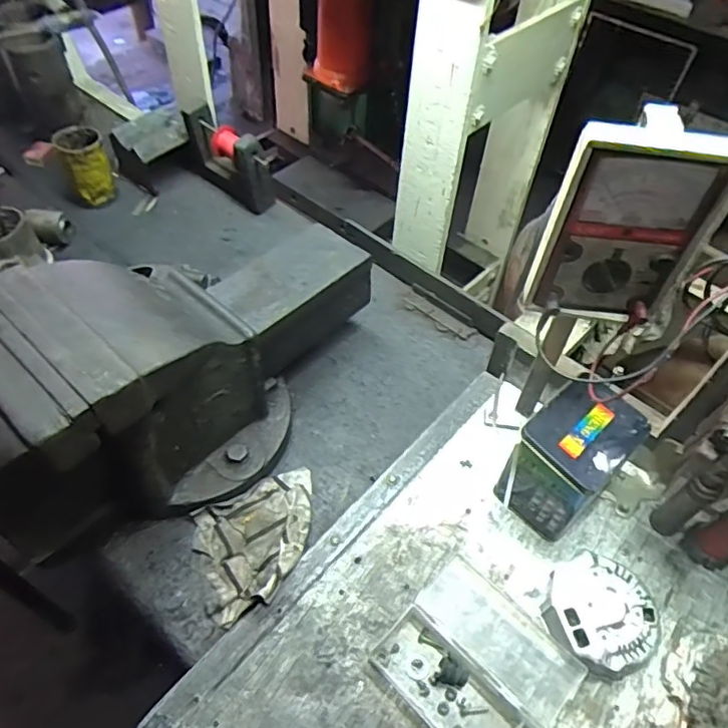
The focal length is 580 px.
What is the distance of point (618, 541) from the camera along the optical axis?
0.663 meters

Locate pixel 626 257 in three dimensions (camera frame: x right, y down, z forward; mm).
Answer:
(225, -91, 495)

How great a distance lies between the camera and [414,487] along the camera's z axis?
704 mm

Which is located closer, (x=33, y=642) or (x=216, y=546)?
(x=216, y=546)

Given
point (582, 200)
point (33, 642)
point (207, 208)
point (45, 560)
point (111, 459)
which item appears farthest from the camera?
point (33, 642)

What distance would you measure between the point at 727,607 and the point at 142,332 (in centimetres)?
66.9

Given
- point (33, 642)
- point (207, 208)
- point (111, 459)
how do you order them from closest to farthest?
1. point (111, 459)
2. point (207, 208)
3. point (33, 642)

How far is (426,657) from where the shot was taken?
0.580 m

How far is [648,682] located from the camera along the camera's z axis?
573mm

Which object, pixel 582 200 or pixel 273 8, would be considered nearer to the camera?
pixel 582 200

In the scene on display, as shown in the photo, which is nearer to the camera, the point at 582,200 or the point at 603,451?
the point at 582,200

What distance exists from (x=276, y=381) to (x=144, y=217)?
0.485m

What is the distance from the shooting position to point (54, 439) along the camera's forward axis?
460 millimetres

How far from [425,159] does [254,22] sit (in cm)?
196.4

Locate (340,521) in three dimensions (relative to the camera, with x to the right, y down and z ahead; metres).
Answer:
(-0.028, 0.185, 0.677)

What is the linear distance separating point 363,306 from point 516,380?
251 millimetres

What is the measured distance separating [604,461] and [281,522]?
0.360 m

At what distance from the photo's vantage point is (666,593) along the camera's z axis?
24.66 inches

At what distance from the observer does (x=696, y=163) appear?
16.64 inches

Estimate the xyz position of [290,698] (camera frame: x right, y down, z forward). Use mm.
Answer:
(-71, 322, 557)

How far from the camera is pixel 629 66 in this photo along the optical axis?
7.261ft

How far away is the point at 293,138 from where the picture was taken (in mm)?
1535

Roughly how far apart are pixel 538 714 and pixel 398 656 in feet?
0.464
